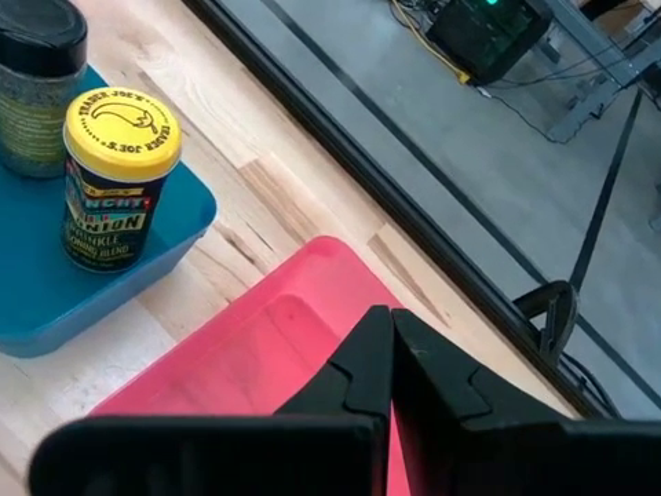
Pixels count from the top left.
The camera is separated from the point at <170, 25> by 0.42 m.
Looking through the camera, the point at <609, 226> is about 2.52 m away.
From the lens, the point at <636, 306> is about 2.23 m away.
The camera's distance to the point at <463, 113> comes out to 2.38 m.
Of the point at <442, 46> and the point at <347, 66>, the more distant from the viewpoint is the point at <442, 46>.
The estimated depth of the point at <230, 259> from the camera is 0.33 m.
